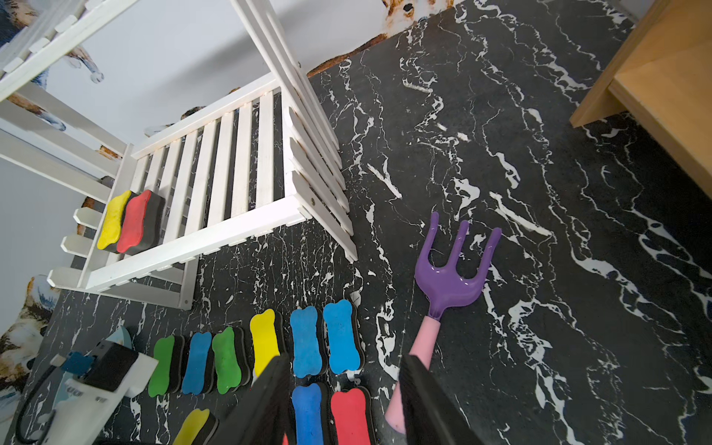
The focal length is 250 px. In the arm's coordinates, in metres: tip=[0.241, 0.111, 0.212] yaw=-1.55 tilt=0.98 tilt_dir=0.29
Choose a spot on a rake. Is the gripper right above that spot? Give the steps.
Rake: pixel (446, 285)
Spot straight below the gripper: (416, 364)
Gap right in the picture ≈ 0.041 m
Gap up in the picture ≈ 0.071 m
Picture right, in the arm's axes = (cos(yaw), sin(yaw)) = (cos(-1.55), sin(-1.55)) = (0.021, -1.000)
Picture up, in the arm's axes = (-sin(yaw), cos(yaw)) = (1.000, 0.021)
Move = gap right × picture right + gap up × picture up = 0.041 × (0.021, -1.000) + 0.071 × (1.000, 0.021) = (0.072, -0.040) m
New position = tip + move = (0.241, 0.111) + (0.072, -0.040) = (0.313, 0.071) m
Distance to move = √(0.072² + (-0.040)²) = 0.082 m
Lined up (within 0.02 m)? 0.082 ≥ 0.02, so no
